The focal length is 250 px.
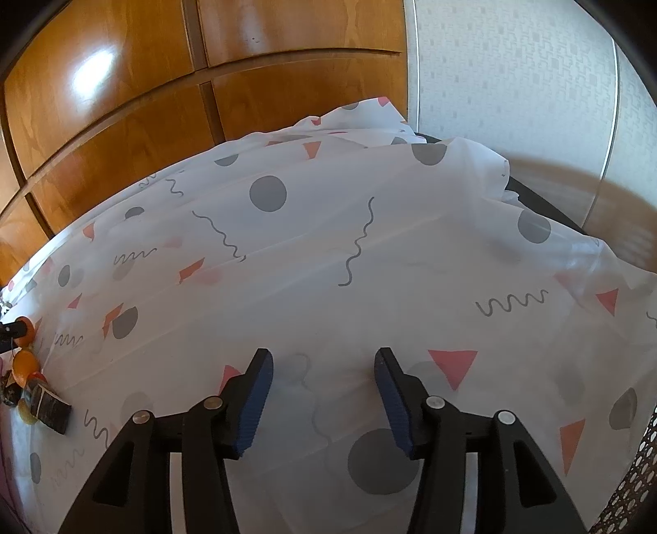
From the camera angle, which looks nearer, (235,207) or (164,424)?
(164,424)

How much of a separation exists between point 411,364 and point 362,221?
11.8cm

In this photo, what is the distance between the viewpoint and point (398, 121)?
1.007 feet

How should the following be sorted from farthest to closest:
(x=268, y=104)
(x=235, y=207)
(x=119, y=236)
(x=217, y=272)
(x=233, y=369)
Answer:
(x=268, y=104) → (x=119, y=236) → (x=235, y=207) → (x=217, y=272) → (x=233, y=369)

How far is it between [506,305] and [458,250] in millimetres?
55

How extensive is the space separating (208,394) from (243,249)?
116 mm

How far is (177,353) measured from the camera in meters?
0.14

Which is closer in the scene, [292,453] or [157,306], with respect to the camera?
[292,453]

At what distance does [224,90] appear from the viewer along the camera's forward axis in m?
0.28

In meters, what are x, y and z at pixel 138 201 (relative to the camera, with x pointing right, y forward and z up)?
(-0.229, 0.239, 0.106)

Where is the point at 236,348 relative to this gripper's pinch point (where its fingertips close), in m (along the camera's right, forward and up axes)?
(-0.050, 0.005, 0.001)

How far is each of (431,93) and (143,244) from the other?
544 millimetres

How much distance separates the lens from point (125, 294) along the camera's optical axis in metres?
0.18

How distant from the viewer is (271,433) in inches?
4.03

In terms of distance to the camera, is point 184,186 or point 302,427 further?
point 184,186

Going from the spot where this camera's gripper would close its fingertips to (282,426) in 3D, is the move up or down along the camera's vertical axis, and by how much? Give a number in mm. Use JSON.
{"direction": "down", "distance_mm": 29}

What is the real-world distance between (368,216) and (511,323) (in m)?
0.13

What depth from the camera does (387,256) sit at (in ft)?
0.55

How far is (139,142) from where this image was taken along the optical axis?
0.27m

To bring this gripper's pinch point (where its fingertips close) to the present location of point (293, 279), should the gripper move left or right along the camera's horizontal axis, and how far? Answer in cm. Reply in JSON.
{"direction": "left", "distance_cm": 2.0}

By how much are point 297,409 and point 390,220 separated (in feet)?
0.49

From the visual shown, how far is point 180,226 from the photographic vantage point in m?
0.21

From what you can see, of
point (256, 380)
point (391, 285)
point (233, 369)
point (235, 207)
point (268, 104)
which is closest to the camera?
point (256, 380)

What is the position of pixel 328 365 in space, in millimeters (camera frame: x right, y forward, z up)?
(3, 124, -40)

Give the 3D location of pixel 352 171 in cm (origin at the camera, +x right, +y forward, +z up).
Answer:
(2.3, 18.3, 9.0)

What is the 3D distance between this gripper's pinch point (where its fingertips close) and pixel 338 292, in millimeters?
42

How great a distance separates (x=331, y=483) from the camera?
8.4cm
